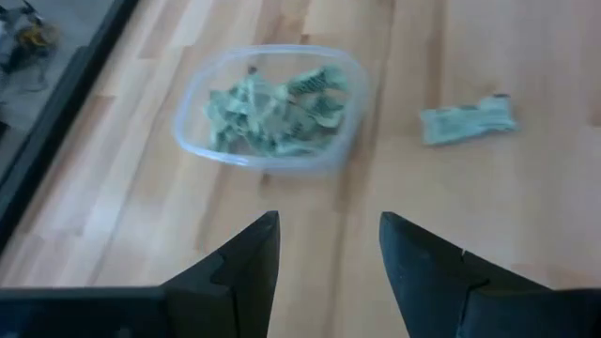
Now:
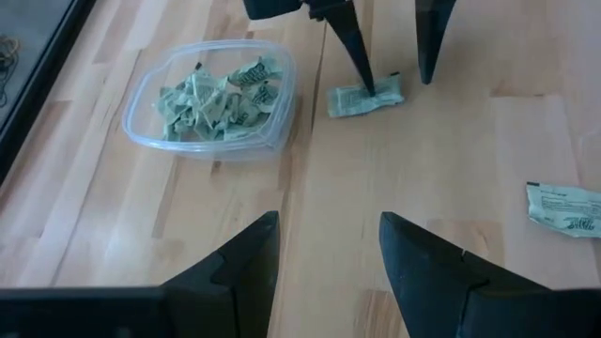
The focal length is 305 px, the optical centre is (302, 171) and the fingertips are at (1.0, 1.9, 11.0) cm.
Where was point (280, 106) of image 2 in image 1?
[345, 122]
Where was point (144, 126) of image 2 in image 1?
[191, 129]
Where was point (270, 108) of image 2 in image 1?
[331, 122]
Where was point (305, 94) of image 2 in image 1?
[367, 108]
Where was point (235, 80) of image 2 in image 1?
[291, 88]
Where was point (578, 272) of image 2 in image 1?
out of view
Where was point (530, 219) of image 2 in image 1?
out of view
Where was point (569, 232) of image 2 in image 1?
out of view
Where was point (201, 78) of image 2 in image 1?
[258, 85]
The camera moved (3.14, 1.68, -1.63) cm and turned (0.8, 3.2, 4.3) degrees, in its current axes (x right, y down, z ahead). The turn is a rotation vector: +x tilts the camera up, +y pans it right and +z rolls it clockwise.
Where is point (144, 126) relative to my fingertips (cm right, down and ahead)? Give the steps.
Same point in image 1: (191, 129)
Lens distortion: small
Without the rotation = (191, 129) rotated by (-0.8, -3.2, -4.3) degrees = (169, 142)
Disparity in x = 169 - 144 = 25 px
Pixels from centre = 169 - 302 = -133 px
Depth = (focal length * move right - pixels from centre * move ahead) / disparity = (305 * 3.14 - (-133) * (-1.63)) / 25 = (957.7 - 216.79) / 25 = 740.91 / 25 = 29.6 cm
Right of the camera: about -15.5 cm
Down from the camera: about -4.5 cm
Offset = (right, down, depth) - fingertips = (-15.5, -4.5, 29.6) - (1.0, 1.9, 11.0) = (-16.5, -6.4, 18.6) cm
Between the fingers? no
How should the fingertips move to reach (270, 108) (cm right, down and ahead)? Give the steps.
Same point in image 1: (331, 122)
Lens distortion: small
Without the rotation = (331, 122) rotated by (-0.8, -3.2, -4.3) degrees = (310, 125)
Disparity in x = 310 - 270 = 40 px
Pixels from centre = 310 - 302 = 8 px
Depth = (focal length * move right - pixels from centre * move ahead) / disparity = (305 * 3.14 - 8 * (-1.63)) / 40 = (957.7 - (-13.04)) / 40 = 970.74 / 40 = 24.3 cm
Right of the camera = (x - centre x) * depth / focal length = (270 - 302) * 24.3 / 305 = -2.5 cm
Down from the camera = (y - centre y) * depth / focal length = (108 - 171) * 24.3 / 305 = -5.0 cm
Offset = (right, down, depth) - fingertips = (-2.5, -5.0, 24.3) - (1.0, 1.9, 11.0) = (-3.5, -6.9, 13.3) cm
Between the fingers? no
